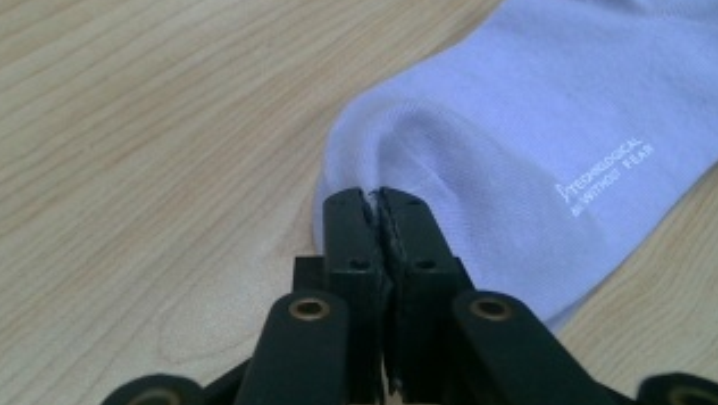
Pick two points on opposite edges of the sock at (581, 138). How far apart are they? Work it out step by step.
Real size ≈ 8.9 cm
Opposite edges: (495, 12), (647, 234)
Size in the image = √((647 − 495)² + (234 − 12)²) = 269 px
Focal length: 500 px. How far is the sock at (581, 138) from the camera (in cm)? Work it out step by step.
Depth = focal length × real size ÷ size in the image = 500 × 8.9 ÷ 269 = 16.5 cm
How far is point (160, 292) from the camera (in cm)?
13.6
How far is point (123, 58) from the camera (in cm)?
16.8
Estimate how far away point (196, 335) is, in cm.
13.2
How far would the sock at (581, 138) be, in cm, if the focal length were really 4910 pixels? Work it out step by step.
Depth = focal length × real size ÷ size in the image = 4910 × 8.9 ÷ 269 = 162.4 cm
